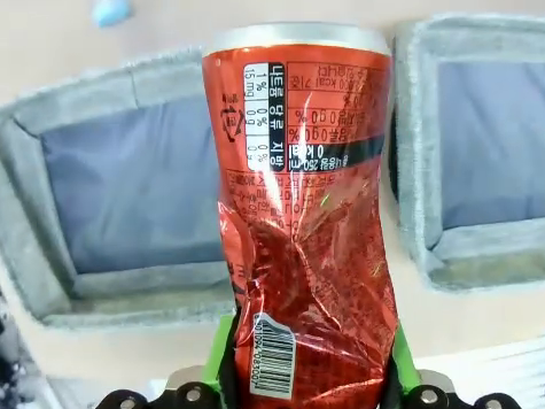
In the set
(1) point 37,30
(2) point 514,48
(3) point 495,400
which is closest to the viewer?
(3) point 495,400

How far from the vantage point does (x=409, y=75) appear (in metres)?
0.27

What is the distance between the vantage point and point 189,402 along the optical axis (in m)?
0.10

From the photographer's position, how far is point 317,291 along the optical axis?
0.337ft

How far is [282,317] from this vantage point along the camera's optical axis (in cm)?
10.6

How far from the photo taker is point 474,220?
36.8 cm

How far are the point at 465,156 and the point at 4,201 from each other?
42.9 centimetres

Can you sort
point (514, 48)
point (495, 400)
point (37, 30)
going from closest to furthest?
point (495, 400), point (514, 48), point (37, 30)

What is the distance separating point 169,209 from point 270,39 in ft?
1.04

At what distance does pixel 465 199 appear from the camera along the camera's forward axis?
1.191ft

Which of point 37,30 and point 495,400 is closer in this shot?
point 495,400

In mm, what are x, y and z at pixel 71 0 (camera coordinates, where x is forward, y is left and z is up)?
(341, 196, 201)

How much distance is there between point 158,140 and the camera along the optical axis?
0.37 metres

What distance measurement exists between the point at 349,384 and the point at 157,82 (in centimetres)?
31.2

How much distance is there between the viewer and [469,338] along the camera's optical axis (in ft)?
1.35

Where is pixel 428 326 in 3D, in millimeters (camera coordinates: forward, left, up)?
(411, -167, -129)

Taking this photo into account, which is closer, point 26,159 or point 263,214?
point 263,214

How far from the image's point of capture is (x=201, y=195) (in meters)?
0.38

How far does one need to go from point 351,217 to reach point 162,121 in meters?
0.30

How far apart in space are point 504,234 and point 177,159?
32.3 centimetres

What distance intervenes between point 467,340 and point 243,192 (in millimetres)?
416

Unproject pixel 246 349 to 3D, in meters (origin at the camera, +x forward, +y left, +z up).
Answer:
(0.113, 0.008, -0.041)

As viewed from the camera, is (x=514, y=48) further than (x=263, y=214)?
Yes
